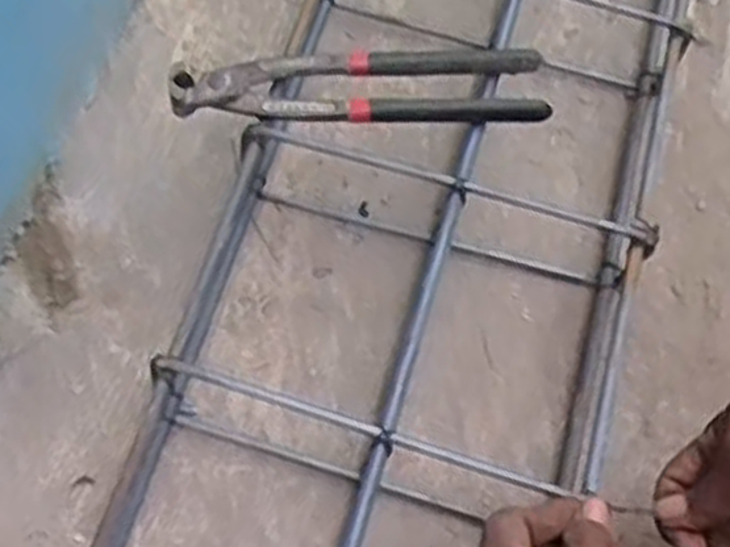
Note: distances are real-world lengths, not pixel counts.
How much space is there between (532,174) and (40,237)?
0.322 metres

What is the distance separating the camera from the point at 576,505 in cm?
51.7

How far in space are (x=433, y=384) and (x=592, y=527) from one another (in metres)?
0.158

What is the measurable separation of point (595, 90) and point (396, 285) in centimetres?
21.2

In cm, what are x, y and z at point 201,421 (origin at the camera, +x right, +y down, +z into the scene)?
(-9.4, 8.5, 60.1)

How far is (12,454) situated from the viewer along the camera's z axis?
59.0 cm

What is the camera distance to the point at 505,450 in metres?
0.621

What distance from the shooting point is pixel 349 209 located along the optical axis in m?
0.673

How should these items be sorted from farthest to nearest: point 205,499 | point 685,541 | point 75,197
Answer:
point 75,197 > point 205,499 > point 685,541

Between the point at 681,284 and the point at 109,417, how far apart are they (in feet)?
1.204

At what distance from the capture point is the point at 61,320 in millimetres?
618

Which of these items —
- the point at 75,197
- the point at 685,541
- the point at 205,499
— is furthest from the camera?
the point at 75,197

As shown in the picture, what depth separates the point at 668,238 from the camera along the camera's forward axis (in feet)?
2.246

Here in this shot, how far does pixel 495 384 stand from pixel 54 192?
0.975 ft

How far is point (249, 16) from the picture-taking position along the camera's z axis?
73.2 cm

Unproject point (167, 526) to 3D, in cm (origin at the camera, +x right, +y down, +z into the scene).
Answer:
(-11.0, 14.1, 58.2)

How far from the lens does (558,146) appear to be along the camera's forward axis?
711 mm

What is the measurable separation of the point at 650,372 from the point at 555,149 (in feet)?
0.548

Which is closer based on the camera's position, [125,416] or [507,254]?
[125,416]

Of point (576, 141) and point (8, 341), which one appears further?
point (576, 141)

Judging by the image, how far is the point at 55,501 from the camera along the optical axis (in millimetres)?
582

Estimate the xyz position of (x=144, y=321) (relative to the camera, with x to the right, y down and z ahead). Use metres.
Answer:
(-0.133, 0.029, 0.627)

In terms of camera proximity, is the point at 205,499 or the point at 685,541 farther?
the point at 205,499
